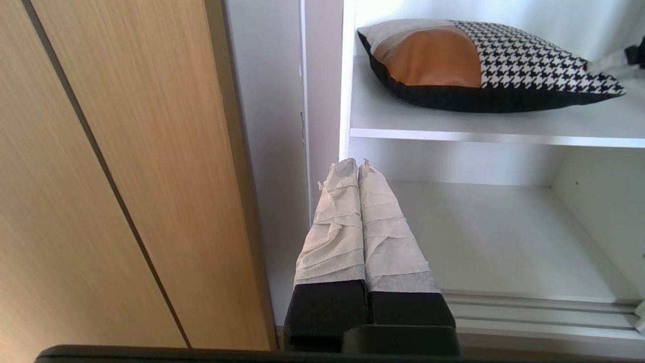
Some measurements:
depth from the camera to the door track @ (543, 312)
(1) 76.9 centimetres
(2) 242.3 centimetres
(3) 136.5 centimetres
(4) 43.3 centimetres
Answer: (1)
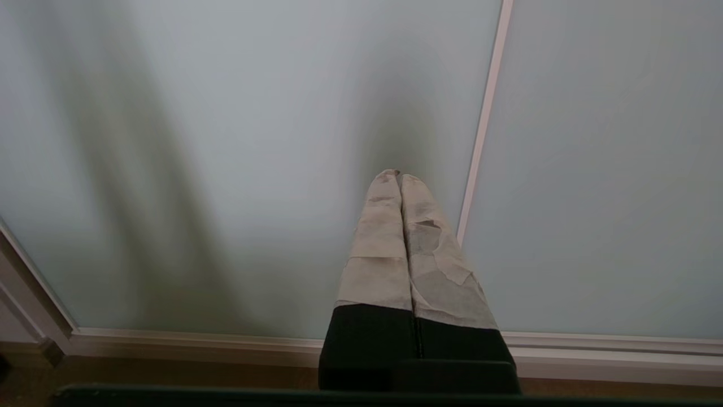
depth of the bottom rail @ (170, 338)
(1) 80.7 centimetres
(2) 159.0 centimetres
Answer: (1)
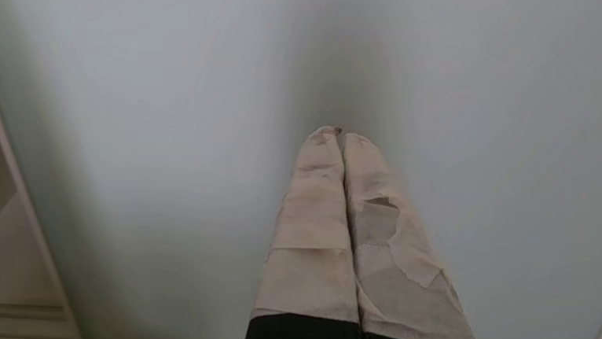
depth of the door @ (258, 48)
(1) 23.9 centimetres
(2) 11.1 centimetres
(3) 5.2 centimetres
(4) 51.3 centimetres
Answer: (4)
